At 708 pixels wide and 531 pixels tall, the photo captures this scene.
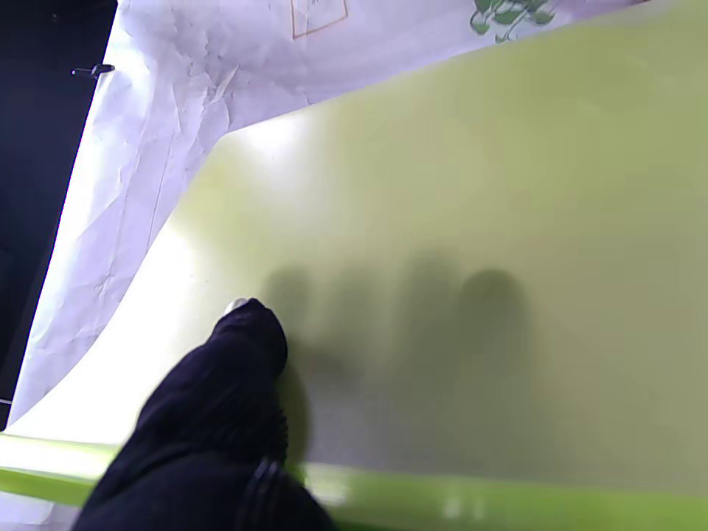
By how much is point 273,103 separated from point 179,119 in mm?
203

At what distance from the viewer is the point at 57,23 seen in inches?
104.44

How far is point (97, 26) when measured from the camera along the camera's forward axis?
8.828ft

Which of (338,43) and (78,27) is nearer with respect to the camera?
(338,43)

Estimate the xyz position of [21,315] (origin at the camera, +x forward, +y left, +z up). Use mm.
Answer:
(2104, 1918, -284)

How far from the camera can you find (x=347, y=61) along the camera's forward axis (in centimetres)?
75.8

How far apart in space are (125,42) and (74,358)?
0.729 metres

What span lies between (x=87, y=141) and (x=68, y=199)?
0.139 m

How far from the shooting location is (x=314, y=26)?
79.1 centimetres

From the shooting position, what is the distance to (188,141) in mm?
773

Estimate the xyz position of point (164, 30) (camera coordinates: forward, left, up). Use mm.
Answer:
(887, 430, 531)

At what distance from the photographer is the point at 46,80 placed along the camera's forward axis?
2556 millimetres

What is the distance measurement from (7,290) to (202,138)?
2.267 meters

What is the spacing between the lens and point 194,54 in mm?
844

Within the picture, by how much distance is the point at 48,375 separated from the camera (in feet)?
2.236

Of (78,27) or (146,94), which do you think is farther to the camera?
(78,27)

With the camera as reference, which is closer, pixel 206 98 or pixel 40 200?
pixel 206 98
